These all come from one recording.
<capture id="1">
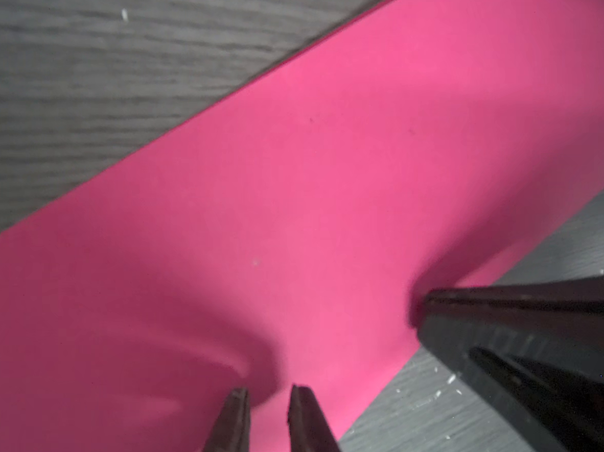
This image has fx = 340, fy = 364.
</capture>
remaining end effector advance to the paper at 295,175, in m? 0.018
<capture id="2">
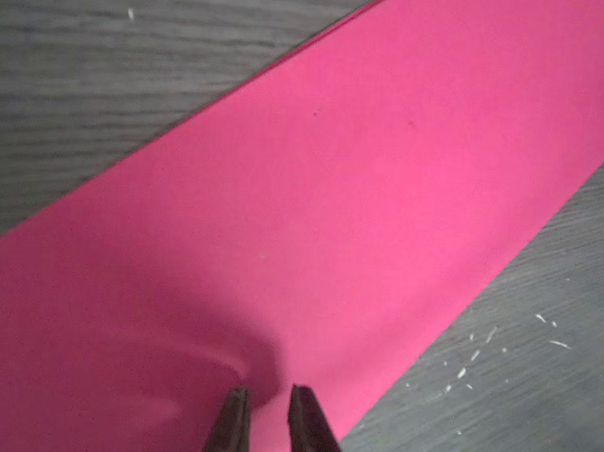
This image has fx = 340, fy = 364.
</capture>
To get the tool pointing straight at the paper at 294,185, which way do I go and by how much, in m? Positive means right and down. (0.008, -0.054)
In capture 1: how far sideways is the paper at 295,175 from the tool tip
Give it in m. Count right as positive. 0.008
